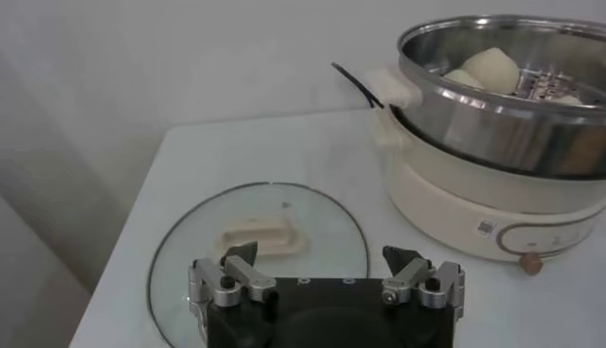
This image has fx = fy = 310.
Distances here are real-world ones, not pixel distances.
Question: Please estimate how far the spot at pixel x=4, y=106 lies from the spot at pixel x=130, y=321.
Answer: Around 0.534 m.

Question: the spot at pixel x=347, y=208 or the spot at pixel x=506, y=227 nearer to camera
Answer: The spot at pixel x=506, y=227, by the look of it.

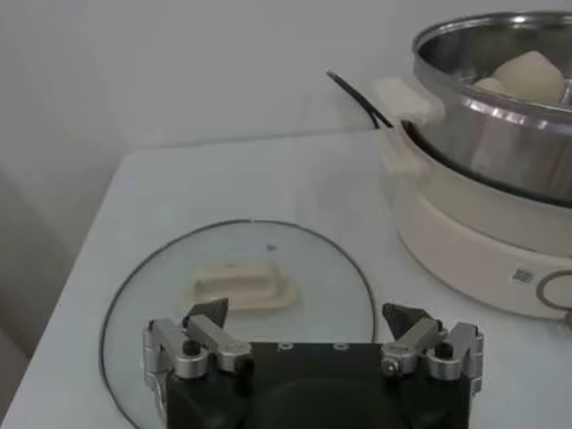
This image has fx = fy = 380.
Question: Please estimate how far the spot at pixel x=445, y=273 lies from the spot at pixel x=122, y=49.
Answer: Around 0.535 m.

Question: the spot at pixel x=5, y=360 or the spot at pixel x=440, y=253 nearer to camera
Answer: The spot at pixel x=440, y=253, by the look of it.

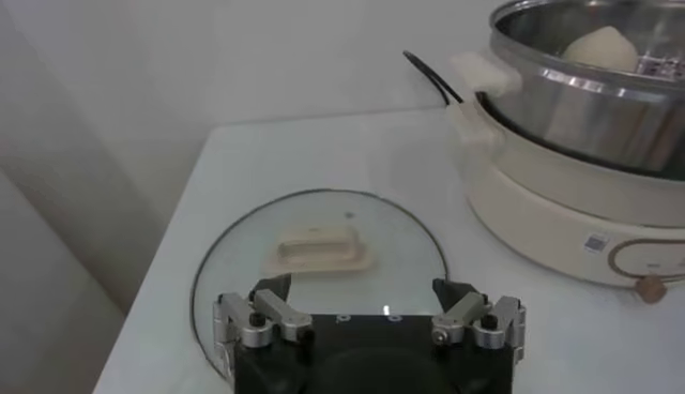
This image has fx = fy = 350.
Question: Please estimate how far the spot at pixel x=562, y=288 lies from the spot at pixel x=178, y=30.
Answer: Around 0.635 m.

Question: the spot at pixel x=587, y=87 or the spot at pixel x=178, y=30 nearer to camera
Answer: The spot at pixel x=587, y=87, by the look of it.

